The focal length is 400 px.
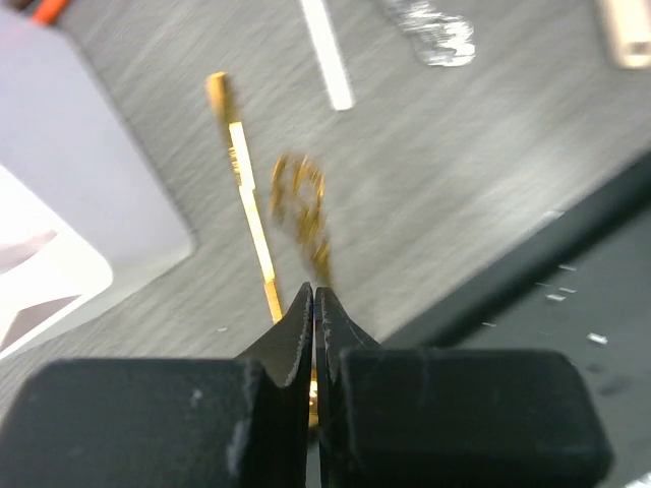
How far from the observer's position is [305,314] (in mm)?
112

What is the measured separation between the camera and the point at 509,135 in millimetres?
183

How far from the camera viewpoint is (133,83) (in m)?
0.21

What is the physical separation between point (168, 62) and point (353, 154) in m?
0.11

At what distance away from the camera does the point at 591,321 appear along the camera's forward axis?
0.19 m

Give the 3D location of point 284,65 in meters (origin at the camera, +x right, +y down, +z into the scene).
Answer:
(-0.021, -0.090, 0.198)

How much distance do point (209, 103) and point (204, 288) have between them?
0.331 feet

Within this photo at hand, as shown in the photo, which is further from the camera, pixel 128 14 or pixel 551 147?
pixel 128 14

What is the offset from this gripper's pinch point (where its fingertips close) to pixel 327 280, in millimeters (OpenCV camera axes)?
(4, 0, 62)

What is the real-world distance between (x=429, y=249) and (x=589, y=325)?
8.3cm

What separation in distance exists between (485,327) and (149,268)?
167mm

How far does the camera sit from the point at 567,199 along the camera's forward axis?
0.18 m

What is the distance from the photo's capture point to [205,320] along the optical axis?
9.04 inches

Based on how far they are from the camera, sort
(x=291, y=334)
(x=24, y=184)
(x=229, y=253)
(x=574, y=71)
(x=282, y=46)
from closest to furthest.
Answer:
(x=291, y=334), (x=24, y=184), (x=574, y=71), (x=282, y=46), (x=229, y=253)

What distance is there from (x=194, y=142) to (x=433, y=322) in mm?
158

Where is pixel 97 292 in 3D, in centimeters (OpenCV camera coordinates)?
(-9.1, 1.8, 15.8)

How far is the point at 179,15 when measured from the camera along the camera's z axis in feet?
0.67

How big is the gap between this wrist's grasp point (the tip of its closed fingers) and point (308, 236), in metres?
0.07

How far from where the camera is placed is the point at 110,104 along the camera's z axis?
21.7 centimetres

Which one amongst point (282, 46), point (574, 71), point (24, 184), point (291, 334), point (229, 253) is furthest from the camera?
point (229, 253)

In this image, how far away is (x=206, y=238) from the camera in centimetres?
22.1

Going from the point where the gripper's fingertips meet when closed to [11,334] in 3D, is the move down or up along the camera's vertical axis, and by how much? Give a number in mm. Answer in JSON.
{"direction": "down", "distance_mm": 22}

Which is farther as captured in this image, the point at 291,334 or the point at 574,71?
the point at 574,71

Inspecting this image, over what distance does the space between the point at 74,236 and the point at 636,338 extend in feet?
0.81

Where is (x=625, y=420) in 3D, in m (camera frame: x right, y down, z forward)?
(0.145, 0.084, 0.191)

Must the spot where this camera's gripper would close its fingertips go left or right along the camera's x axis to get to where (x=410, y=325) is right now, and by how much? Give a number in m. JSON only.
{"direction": "right", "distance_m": 0.047}

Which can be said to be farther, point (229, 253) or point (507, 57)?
point (229, 253)
